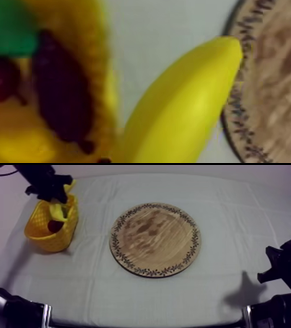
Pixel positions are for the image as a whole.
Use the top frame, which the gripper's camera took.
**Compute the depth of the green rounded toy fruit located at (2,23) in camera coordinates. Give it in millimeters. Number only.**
236

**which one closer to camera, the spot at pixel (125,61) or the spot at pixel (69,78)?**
spot at pixel (69,78)

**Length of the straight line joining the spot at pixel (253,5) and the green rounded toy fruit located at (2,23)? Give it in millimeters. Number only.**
288

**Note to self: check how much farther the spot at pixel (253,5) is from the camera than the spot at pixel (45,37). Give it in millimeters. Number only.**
74

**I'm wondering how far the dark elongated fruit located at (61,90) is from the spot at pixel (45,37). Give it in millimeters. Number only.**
53

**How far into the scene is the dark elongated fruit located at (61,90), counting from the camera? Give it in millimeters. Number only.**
253

